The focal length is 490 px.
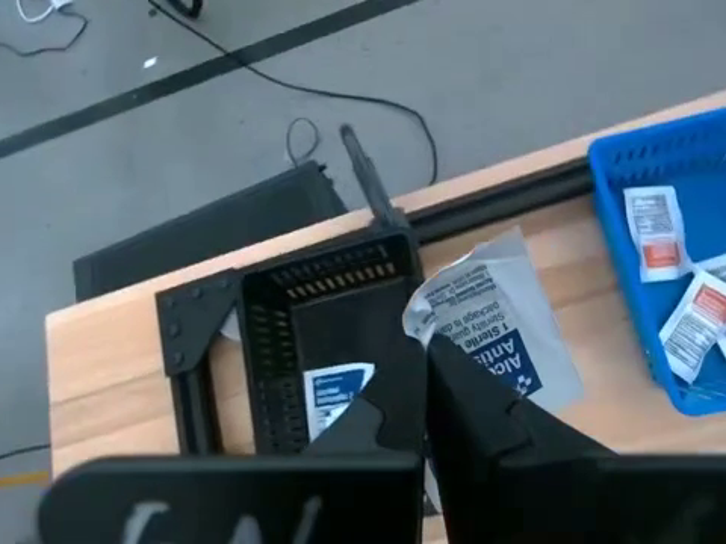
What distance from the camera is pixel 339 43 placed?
4.658 feet

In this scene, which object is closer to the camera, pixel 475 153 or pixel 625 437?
pixel 625 437

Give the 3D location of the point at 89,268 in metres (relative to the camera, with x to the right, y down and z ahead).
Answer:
(-0.423, -0.006, 0.773)

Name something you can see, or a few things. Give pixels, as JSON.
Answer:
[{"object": "white-blue packet", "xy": [489, 327]}]

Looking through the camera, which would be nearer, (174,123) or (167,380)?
(167,380)

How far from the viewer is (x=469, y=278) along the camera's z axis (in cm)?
11.6

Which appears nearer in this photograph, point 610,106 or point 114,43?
point 610,106

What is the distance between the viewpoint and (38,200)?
1530 mm

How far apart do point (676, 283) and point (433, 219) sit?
0.500 ft

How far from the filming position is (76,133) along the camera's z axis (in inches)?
61.78

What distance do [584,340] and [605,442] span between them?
60 millimetres

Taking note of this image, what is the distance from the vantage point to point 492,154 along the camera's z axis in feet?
3.999

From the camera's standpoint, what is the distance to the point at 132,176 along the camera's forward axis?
1468 millimetres

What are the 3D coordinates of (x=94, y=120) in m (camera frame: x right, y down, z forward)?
(-0.842, -0.477, 1.566)

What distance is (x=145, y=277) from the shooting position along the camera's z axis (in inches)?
29.09

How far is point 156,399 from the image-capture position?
34.6 cm

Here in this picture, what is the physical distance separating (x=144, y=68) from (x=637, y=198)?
1.654 metres

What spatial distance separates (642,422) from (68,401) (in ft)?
1.269
